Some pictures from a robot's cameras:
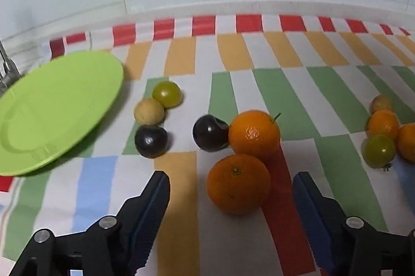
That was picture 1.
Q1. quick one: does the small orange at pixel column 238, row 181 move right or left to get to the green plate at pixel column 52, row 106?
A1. left

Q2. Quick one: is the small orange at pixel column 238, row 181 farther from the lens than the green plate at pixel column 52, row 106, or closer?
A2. closer

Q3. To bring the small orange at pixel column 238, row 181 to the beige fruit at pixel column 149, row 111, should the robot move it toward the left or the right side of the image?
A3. left

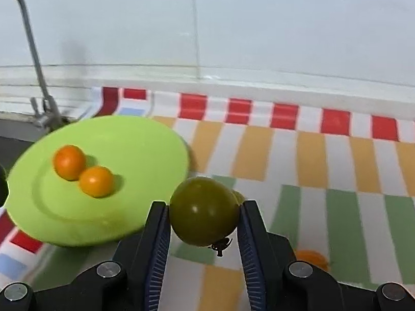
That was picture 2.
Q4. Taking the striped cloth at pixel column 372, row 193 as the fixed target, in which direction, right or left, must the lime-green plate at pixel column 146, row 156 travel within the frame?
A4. right

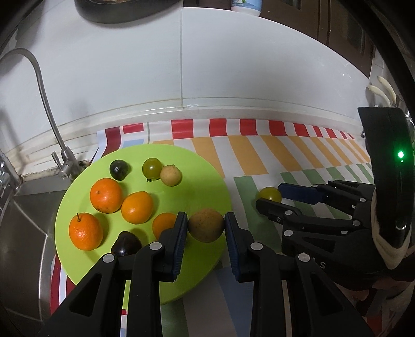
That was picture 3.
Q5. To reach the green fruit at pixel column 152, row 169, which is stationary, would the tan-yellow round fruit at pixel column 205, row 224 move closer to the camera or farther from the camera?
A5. farther

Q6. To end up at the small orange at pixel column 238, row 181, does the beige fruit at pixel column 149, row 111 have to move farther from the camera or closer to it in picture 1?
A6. closer

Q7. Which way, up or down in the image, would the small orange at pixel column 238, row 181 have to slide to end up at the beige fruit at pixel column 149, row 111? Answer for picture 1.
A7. up

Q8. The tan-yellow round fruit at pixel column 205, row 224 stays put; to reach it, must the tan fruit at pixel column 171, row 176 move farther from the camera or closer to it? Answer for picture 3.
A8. closer

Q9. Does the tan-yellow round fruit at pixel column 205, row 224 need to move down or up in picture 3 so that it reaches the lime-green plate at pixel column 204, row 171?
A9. up

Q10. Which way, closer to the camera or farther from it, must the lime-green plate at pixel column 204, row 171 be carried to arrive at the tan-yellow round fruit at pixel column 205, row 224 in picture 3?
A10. closer

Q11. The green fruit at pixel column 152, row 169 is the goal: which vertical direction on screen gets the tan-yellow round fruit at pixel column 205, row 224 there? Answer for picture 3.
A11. up

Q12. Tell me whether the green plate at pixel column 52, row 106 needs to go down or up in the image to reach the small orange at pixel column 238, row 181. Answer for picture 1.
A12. down

